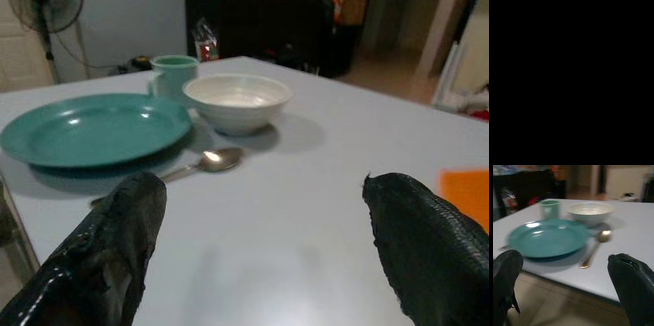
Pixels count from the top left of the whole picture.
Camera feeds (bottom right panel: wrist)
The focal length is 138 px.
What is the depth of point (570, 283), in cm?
28.4
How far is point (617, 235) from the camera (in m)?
0.439
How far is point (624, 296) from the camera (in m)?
0.080
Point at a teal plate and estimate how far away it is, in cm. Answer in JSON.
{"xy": [548, 237], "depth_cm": 43.5}
